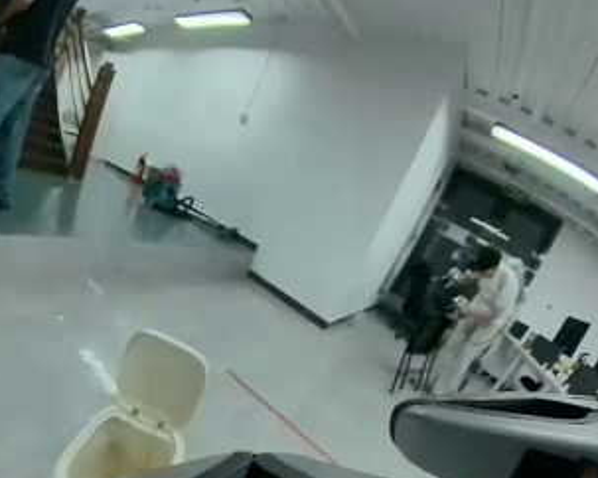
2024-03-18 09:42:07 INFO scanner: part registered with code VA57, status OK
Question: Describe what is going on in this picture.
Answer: This is a tilted view of a large indoor room with white walls, a shiny pale floor and bright ceiling lights. A person in light clothing is near a dark chair on the right, and part of another person in jeans shows by a wooden staircase on the left. A cream container with its lid open is in the foreground.

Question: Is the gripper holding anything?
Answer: No, the gripper doesn't appear to be holding anything.

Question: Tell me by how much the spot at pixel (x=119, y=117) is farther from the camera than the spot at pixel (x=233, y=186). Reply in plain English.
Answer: By about 1.19 m.

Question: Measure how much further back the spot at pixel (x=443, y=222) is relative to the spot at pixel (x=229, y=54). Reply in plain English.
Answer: Roughly 1.16 m.

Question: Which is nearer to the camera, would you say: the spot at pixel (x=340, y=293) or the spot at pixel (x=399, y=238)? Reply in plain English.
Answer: That's the spot at pixel (x=340, y=293).

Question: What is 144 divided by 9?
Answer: 16

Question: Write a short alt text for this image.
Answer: A tilted robot-camera view of a white-walled room with an open cream bin, a staircase and two people.

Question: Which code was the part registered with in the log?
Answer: The part was registered with code VA57.

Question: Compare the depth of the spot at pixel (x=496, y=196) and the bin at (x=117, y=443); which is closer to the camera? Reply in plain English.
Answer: Looks like the bin at (x=117, y=443).

